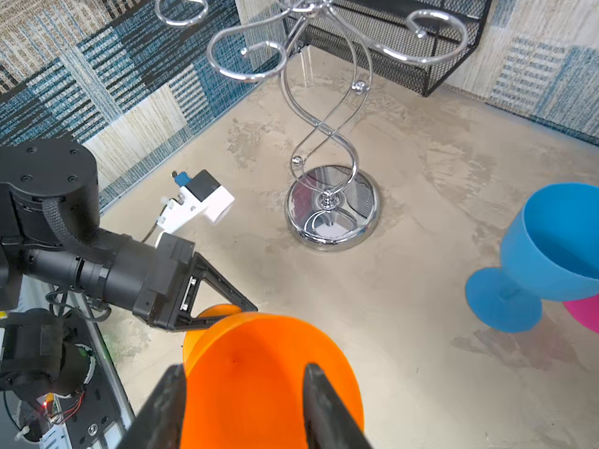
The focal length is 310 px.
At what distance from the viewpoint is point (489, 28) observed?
538 millimetres

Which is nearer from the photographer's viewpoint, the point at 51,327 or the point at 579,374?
the point at 51,327

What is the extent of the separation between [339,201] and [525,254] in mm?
248

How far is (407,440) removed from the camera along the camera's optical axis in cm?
37.8

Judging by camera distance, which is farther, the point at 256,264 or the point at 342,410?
the point at 256,264

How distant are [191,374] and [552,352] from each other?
41.7 centimetres

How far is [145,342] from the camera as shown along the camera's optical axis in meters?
0.454

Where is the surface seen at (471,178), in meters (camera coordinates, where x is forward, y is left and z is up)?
(0.526, -0.250, 0.067)

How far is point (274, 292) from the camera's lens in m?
0.472

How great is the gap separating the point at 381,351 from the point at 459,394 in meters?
0.084

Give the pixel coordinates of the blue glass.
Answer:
(574, 246)

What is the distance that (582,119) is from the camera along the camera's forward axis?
1.772 ft

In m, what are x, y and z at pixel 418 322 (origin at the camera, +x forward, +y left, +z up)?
(0.435, -0.143, -0.114)

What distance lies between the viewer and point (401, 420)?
0.388m

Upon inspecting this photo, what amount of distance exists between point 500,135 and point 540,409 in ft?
1.190

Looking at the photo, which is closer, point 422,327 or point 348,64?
point 422,327

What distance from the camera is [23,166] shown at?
0.592ft

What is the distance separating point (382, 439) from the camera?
1.247ft
